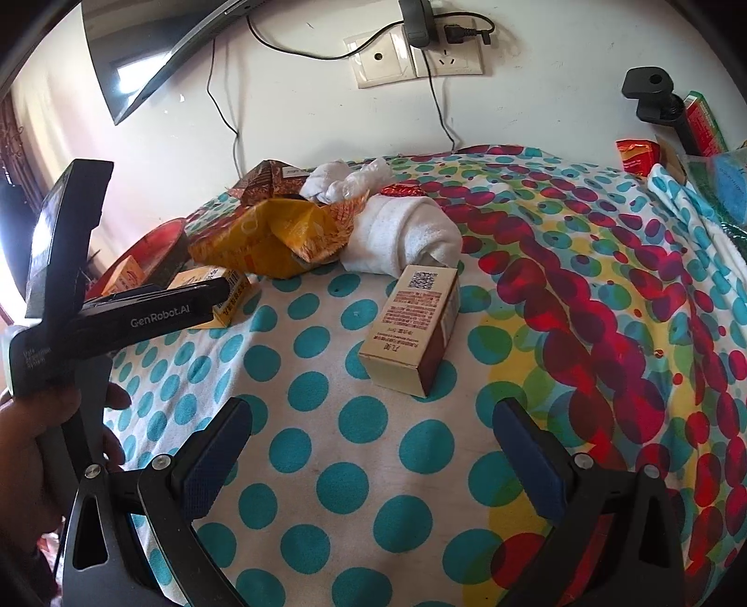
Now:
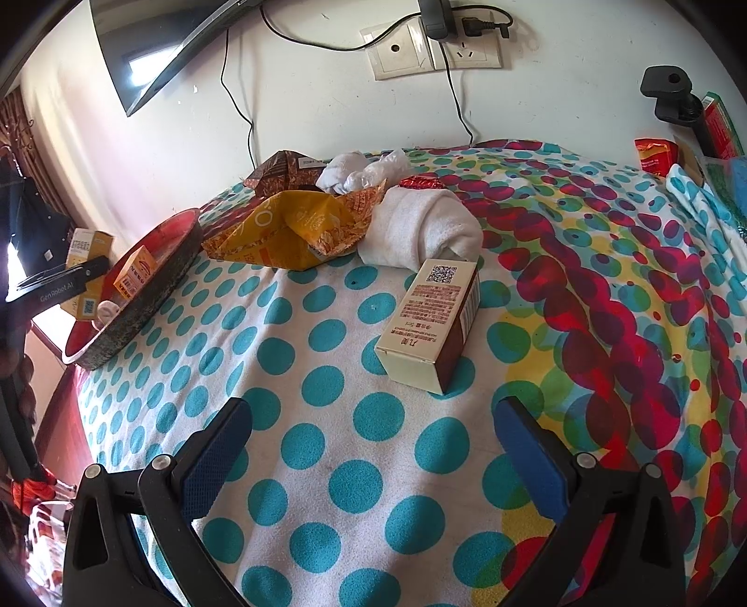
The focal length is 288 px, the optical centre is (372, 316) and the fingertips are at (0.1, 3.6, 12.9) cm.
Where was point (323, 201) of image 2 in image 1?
[307, 210]
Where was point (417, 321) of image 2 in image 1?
[399, 326]
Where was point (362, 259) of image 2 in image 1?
[345, 267]
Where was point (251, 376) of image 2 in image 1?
[239, 383]
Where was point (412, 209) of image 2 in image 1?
[392, 217]
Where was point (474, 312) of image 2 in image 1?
[454, 317]
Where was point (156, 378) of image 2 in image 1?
[146, 387]
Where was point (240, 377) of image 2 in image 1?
[227, 384]
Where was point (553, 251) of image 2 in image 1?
[533, 253]
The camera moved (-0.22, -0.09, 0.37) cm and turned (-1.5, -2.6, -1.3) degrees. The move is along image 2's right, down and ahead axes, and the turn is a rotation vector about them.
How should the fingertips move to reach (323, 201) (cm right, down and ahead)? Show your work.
Same point in image 1: (307, 210)
Lens distortion: small
Without the rotation = (307, 210) rotated by (1.5, 2.6, 1.3) degrees = (323, 201)
Shift in x = 323 - 323 = 0 px, too small to triangulate
Depth by eye ≈ 18.5 cm
Right of the camera ≈ -3.4 cm
Down from the camera ≈ -7.9 cm
Offset = (right, down, depth) - fingertips = (-3.4, -7.9, 18.5) - (0.1, 3.6, 12.9) = (-3.5, -11.5, 5.6) cm
Between the fingers? no
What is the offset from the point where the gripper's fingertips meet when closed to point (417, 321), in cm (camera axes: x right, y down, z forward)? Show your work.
Same point in image 1: (399, 326)
Lens distortion: small
Without the rotation = (399, 326) rotated by (1.5, 2.6, 1.3) degrees = (412, 319)
Shift in x = 412 - 417 = -5 px, too small to triangulate
Depth by eye ≈ 12.1 cm
Right of the camera = (x - centre x) * depth / focal length = (417 - 372) * 12.1 / 288 = 1.9 cm
Down from the camera = (y - centre y) * depth / focal length = (321 - 316) * 12.1 / 288 = 0.2 cm
Offset = (right, down, depth) - fingertips = (1.9, 0.2, 12.1) - (0.1, 3.6, 12.9) = (1.8, -3.4, -0.8) cm
Between the fingers? no
